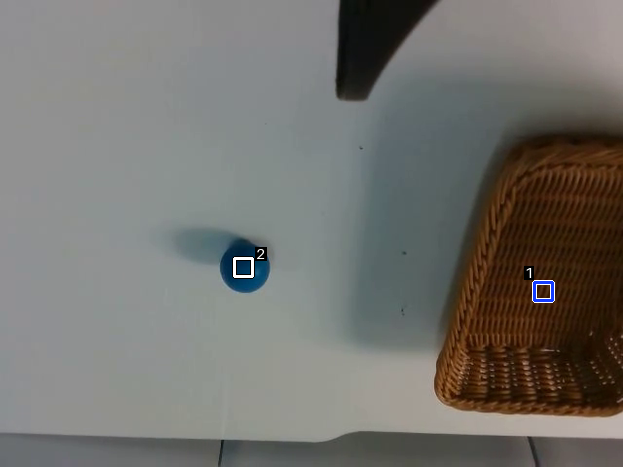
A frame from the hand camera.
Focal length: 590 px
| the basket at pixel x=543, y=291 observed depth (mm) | 530 |
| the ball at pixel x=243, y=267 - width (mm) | 42 |
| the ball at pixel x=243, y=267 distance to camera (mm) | 481 |
